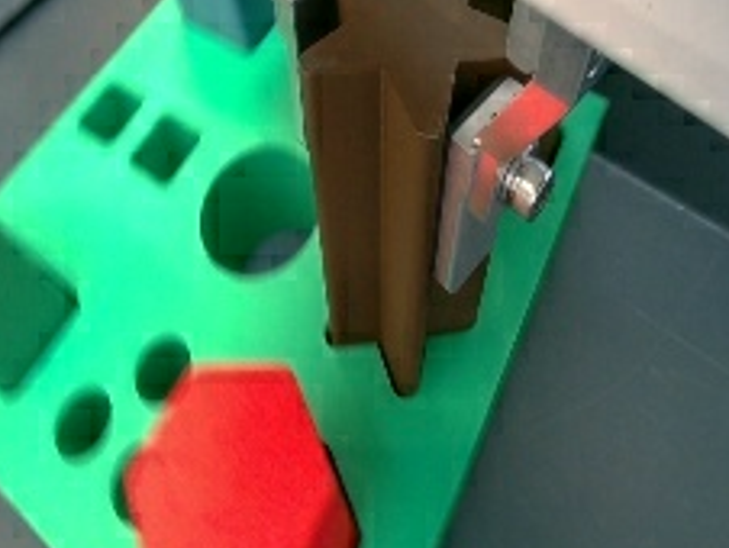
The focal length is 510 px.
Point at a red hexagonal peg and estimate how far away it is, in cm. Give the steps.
Pixel: (237, 501)
Edge pixels: (141, 533), (341, 481)
Size in the image = √((341 − 141)² + (533 − 481)²) = 207 px
Physical size ≈ 4.9 cm
Distance from the camera = focal length × physical size / size in the image = 510 × 4.9 / 207 = 12.1 cm
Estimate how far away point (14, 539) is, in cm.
22.4
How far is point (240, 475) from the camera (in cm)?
12.4
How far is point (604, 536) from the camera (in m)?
0.204
